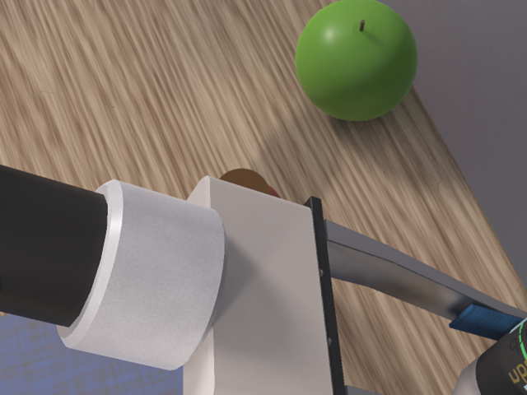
**Question:** Work out how far the spot at pixel column 338, row 72 is from the camera's viewpoint. Measure in metres. Return JSON.
**Answer:** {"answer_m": 0.587}

**Question:** Work out how far the spot at pixel column 347, row 87 is from the camera's viewpoint. Measure in metres. Return JSON.
**Answer:** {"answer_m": 0.589}

**Question:** Work out how far the spot at pixel column 295, row 81 is from the camera's viewpoint. Measure in metres. Return JSON.
**Answer:** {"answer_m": 0.657}

**Question:** Work out how far the spot at pixel column 246, row 145 is from the camera's viewpoint. Measure in metres. Return JSON.
**Answer:** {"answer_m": 0.639}

**Question:** Work out how far the spot at pixel column 205, row 90 is from the camera's viewpoint. Measure in metres. Return JSON.
**Answer:** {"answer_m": 0.654}

**Question:** Work out how far the spot at pixel column 431, row 94 is from the camera's viewpoint. Measure in metres. Return JSON.
**Answer:** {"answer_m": 1.401}

